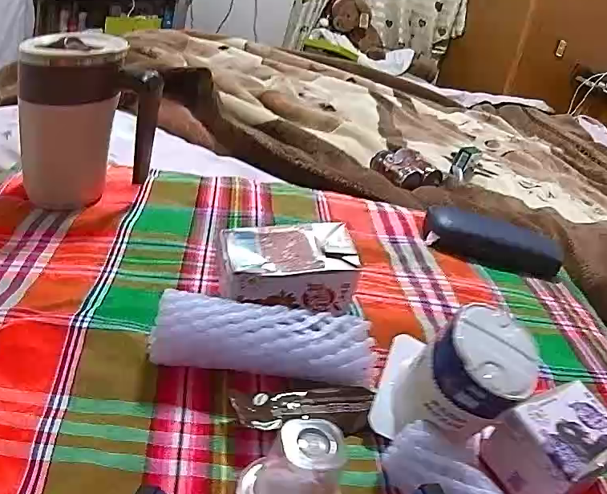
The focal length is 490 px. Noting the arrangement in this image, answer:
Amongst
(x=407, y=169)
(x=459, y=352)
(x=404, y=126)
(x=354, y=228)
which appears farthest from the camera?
(x=404, y=126)

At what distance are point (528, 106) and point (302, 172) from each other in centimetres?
169.5

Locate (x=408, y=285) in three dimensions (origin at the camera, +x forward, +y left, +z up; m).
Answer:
(0.365, -0.079, -0.027)

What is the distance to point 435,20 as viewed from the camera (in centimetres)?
252.0

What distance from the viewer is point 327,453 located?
6.44 inches

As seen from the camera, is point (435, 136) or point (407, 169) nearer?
point (407, 169)

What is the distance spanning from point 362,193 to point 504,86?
1.779 m

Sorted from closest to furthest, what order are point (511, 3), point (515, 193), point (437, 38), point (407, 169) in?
point (407, 169) → point (515, 193) → point (511, 3) → point (437, 38)

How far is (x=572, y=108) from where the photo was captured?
2012 millimetres

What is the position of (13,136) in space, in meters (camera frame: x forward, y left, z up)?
(0.549, 0.365, 0.162)

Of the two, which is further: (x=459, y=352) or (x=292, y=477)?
(x=459, y=352)

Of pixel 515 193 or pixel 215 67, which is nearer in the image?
pixel 515 193

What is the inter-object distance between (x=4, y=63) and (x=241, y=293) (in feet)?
6.950

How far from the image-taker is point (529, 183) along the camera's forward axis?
104.3 centimetres

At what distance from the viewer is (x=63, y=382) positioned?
212 mm

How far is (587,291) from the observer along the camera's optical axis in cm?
70.9

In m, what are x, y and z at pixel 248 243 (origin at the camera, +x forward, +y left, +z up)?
(0.257, 0.029, 0.002)

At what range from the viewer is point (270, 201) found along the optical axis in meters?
0.440

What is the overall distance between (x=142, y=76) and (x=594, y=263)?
714mm

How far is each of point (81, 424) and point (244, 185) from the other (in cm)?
30.2

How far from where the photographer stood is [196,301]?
0.740ft

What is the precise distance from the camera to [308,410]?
0.710 feet

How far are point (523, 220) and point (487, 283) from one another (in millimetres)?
400
